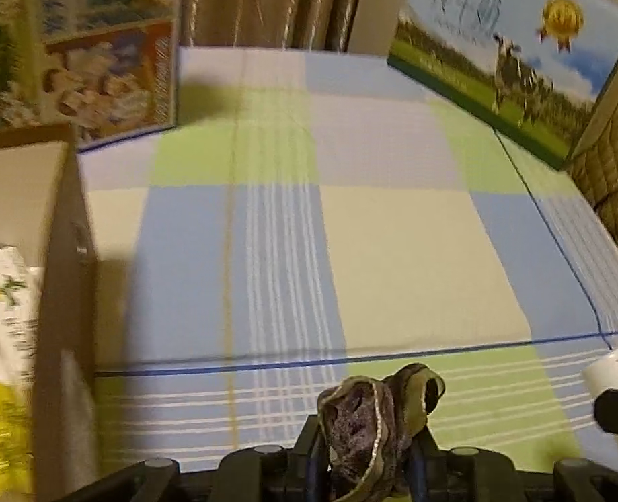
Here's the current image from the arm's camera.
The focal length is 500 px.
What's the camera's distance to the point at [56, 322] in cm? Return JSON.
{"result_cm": 19.8}
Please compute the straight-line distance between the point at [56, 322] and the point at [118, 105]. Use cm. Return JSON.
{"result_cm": 27.8}
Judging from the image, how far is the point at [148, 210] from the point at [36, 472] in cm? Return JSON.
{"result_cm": 27.7}
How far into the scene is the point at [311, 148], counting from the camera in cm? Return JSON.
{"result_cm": 47.6}
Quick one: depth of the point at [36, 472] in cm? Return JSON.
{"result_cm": 13.3}
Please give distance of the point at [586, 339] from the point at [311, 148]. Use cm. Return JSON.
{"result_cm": 30.2}
